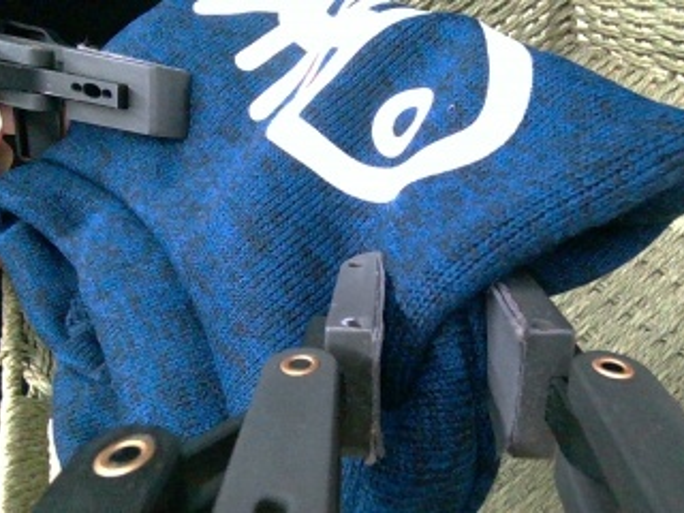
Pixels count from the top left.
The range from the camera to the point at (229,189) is 12.5 centimetres.
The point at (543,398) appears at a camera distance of 7.1 centimetres.
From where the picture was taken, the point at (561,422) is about 6.6 centimetres away.
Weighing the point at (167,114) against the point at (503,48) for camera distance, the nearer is the point at (503,48).
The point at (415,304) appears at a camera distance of 8.5 centimetres.
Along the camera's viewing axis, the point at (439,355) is 8.7 centimetres out.
